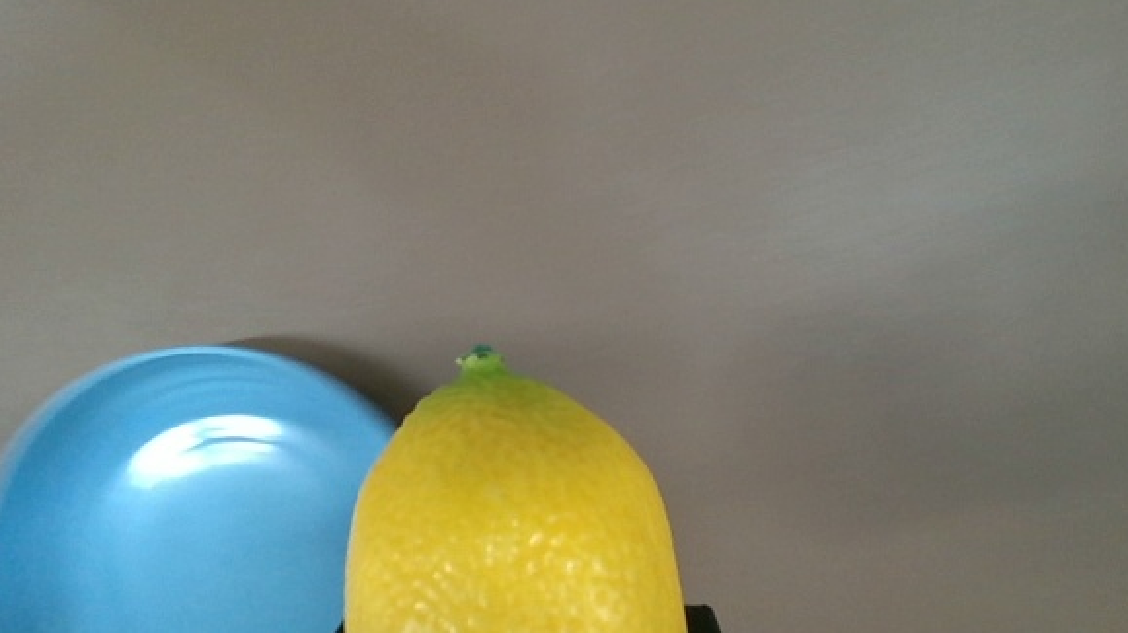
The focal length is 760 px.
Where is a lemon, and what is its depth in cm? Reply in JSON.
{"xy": [513, 620], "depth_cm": 10.9}
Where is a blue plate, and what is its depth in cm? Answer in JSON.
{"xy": [158, 546], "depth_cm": 31.0}
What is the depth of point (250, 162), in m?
0.303
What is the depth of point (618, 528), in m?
0.120
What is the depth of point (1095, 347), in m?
0.287
